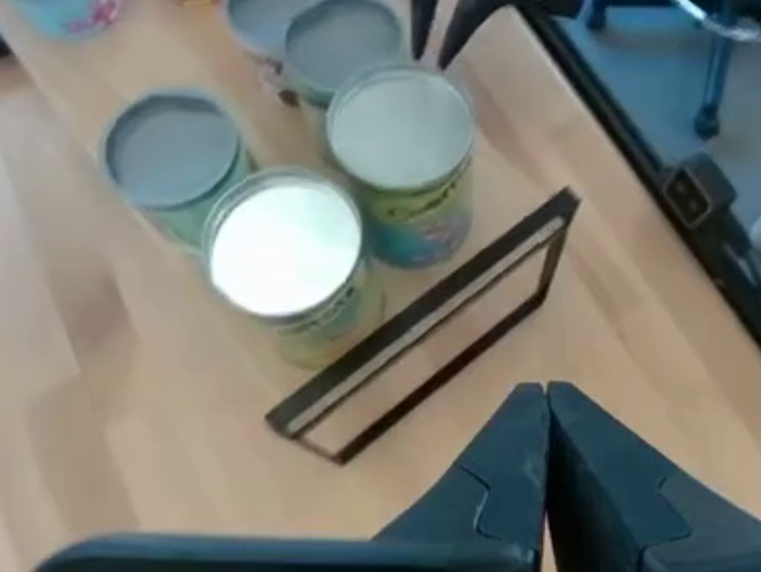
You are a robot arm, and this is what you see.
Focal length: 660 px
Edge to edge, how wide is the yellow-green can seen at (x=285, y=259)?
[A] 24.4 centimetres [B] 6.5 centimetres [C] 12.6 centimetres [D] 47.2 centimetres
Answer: B
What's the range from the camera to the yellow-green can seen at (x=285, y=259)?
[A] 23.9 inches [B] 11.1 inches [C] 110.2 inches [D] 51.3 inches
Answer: B
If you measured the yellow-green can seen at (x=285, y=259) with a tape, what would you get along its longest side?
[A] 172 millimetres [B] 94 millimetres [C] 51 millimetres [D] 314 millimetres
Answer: B
